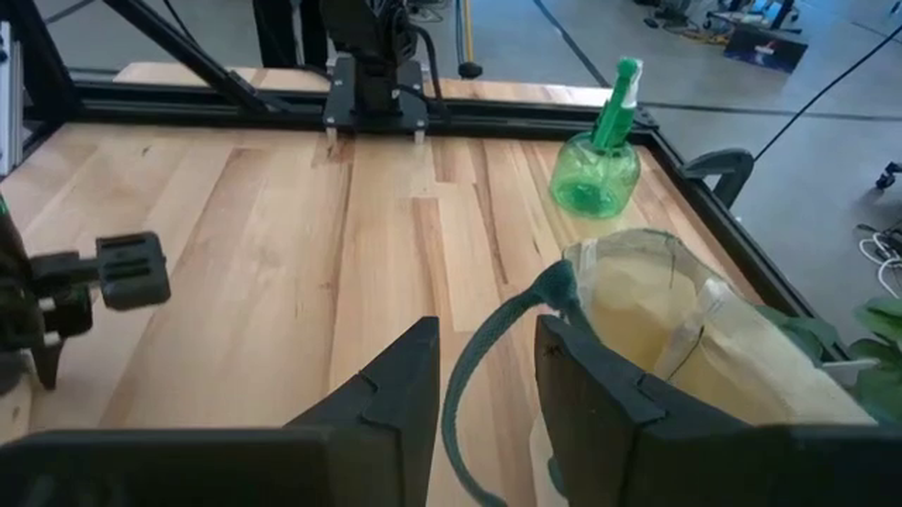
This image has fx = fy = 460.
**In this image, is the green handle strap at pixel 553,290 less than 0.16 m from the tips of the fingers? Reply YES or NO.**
YES

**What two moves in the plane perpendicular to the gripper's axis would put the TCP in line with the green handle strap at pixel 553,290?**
0.038 m to the right, then 0.035 m down

